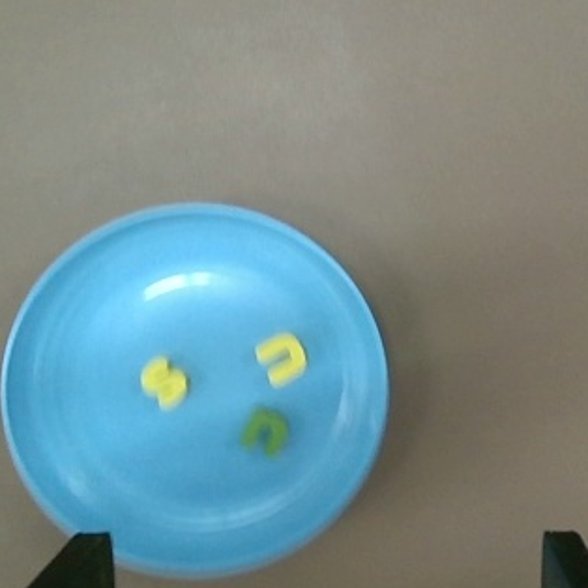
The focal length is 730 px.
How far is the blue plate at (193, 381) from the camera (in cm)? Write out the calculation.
True size ≈ 19.7 cm
Edge pixels: (2, 390), (386, 390)
Apparent size = 386 − 2 = 384 px
Distance = focal length × true size / apparent size = 730 × 19.7 / 384 = 37.5 cm
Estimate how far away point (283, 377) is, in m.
0.399
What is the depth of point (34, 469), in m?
0.373
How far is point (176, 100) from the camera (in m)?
0.386
